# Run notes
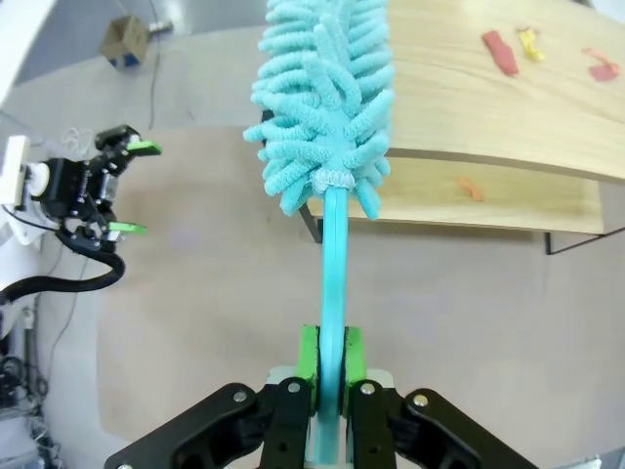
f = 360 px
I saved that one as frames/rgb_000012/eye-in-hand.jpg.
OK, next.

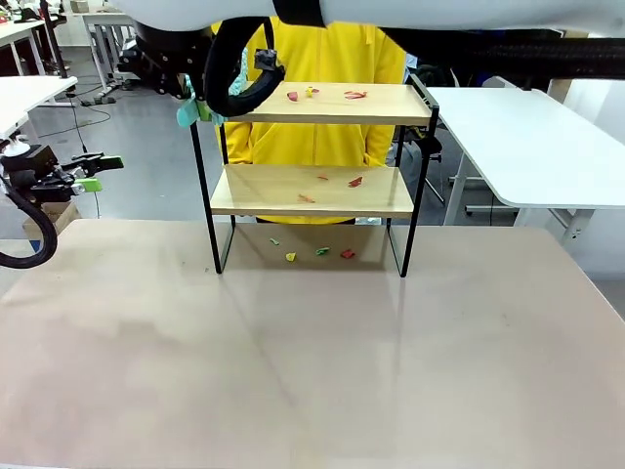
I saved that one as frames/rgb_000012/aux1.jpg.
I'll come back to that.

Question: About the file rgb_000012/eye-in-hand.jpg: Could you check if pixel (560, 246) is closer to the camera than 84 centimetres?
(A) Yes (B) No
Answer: A

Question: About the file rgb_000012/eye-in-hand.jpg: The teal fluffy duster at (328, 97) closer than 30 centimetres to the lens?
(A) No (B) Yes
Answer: B

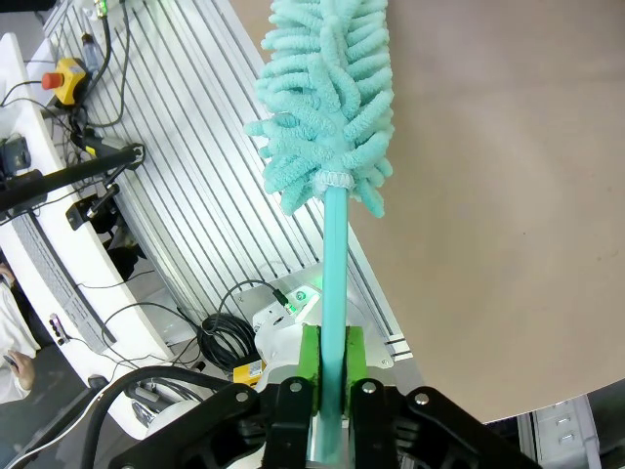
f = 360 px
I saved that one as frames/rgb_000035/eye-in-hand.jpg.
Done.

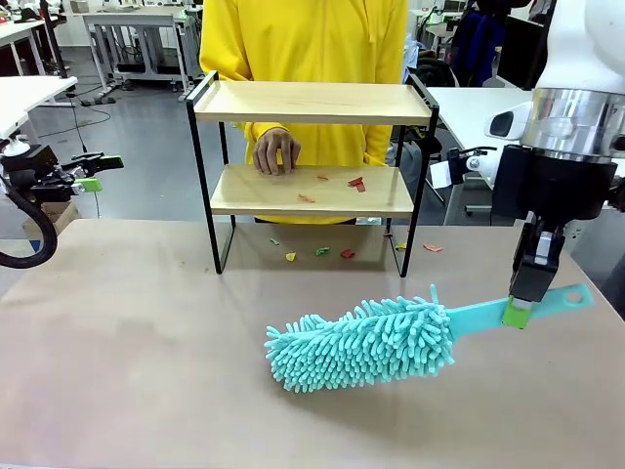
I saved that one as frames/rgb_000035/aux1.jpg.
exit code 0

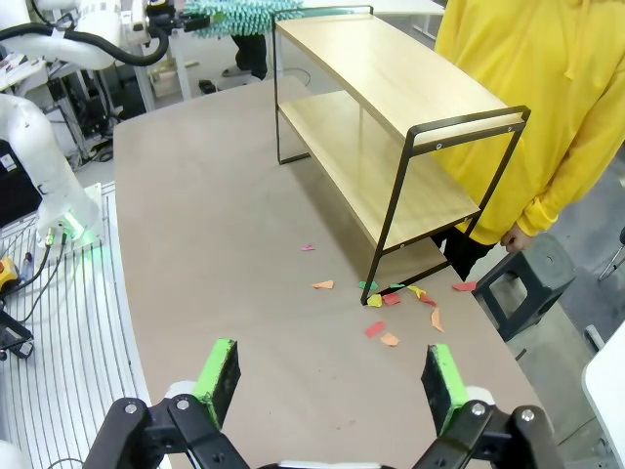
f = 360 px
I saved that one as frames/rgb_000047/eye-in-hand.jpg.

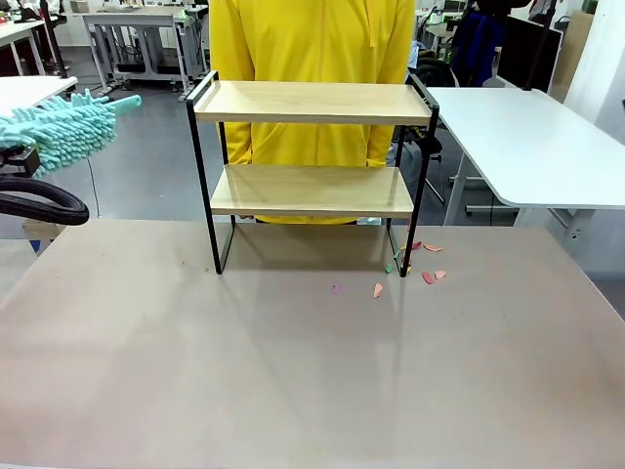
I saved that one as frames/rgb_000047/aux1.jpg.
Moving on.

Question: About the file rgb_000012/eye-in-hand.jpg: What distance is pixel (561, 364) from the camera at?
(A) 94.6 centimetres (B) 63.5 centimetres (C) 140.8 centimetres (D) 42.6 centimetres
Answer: D

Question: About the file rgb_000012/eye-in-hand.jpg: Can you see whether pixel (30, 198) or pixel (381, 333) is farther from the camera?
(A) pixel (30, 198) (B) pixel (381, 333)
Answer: B

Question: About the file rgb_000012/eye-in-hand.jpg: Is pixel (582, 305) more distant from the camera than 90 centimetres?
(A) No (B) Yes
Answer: A

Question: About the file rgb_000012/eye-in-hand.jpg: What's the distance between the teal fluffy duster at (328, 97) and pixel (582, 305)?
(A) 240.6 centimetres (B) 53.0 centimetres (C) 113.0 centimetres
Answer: B

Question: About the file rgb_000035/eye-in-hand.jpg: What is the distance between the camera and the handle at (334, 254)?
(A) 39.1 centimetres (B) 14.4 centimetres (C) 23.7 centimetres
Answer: B

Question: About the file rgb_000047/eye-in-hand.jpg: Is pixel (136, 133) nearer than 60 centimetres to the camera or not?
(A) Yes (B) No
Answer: B

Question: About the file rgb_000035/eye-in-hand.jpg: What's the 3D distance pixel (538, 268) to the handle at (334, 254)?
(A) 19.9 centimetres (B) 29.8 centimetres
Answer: B

